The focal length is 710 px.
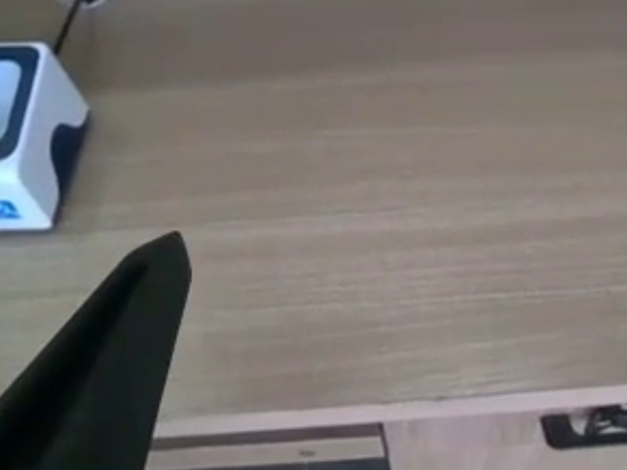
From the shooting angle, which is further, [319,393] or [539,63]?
[539,63]

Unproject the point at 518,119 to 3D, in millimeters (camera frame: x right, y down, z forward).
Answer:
(146, -82, 492)

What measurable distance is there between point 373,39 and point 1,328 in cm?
32.8

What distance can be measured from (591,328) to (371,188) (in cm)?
16.9

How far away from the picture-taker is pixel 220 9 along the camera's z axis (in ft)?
1.920

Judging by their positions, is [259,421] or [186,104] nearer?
[259,421]

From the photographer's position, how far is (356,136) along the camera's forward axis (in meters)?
0.499

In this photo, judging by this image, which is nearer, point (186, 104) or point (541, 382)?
point (541, 382)

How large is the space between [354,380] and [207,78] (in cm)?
26.4

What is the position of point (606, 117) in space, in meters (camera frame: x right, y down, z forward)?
(0.208, -0.084, 0.484)

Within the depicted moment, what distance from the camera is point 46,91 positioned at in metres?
0.489

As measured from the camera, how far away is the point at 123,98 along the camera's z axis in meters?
0.543

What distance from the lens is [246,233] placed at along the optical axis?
0.465m

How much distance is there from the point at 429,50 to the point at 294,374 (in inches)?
10.75

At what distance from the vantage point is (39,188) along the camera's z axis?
1.556 feet

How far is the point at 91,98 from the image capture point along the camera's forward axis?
54.7 centimetres

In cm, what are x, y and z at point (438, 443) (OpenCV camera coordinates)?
(9.7, 16.1, 52.6)

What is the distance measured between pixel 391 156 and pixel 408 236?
6.6 cm

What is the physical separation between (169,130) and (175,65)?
0.063 m

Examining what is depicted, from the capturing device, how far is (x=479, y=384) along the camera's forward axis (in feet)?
1.290

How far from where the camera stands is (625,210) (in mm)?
444
